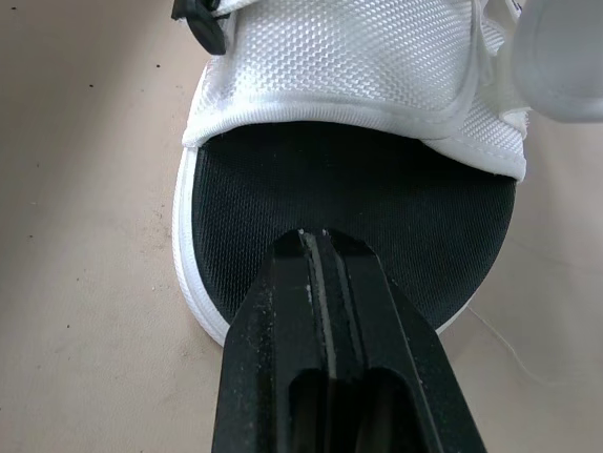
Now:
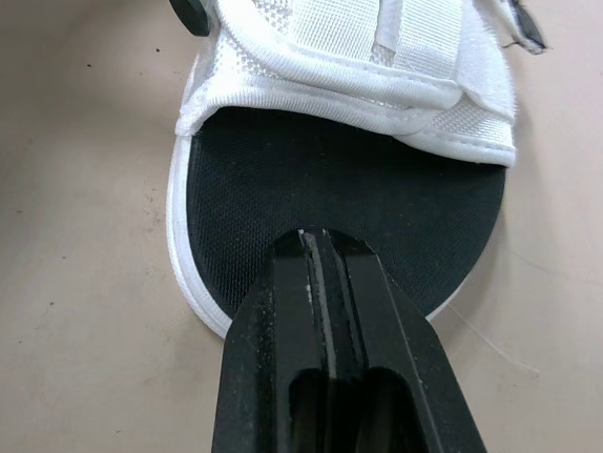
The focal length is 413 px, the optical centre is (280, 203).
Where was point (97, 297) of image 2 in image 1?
[111, 318]
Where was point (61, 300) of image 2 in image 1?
[76, 322]
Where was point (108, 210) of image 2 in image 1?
[118, 230]
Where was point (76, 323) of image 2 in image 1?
[92, 344]
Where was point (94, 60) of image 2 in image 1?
[96, 79]
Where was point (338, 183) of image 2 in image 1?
[346, 190]
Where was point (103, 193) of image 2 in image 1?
[112, 213]
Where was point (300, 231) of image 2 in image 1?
on the gripper
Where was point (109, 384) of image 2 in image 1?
[128, 403]
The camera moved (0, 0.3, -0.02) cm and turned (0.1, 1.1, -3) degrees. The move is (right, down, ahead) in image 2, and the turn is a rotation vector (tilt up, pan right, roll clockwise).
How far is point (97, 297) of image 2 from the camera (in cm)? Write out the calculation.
In image 1: (111, 318)
Lens distortion: small
With the camera's turn undone = (111, 318) rotated by (-0.1, -1.1, 3) degrees = (96, 310)
Shift in y = 310 - 297 = 13 px
Pixels from centre = 310 - 203 = 107 px
Depth = (focal length × move down - pixels from centre × move ahead) / shift = (413 × 0.3 - 107 × (-0.02)) / 13 = (123.9 - (-2.14)) / 13 = 126.04 / 13 = 9.7 cm
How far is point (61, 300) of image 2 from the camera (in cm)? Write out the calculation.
In image 1: (76, 322)
Lens distortion: small
With the camera's turn undone = (76, 322) rotated by (-0.1, -1.1, 3) degrees = (60, 313)
Shift in y = 313 - 300 = 13 px
Pixels from centre = 313 - 203 = 110 px
Depth = (focal length × move down - pixels from centre × move ahead) / shift = (413 × 0.3 - 110 × (-0.02)) / 13 = (123.9 - (-2.2)) / 13 = 126.1 / 13 = 9.7 cm
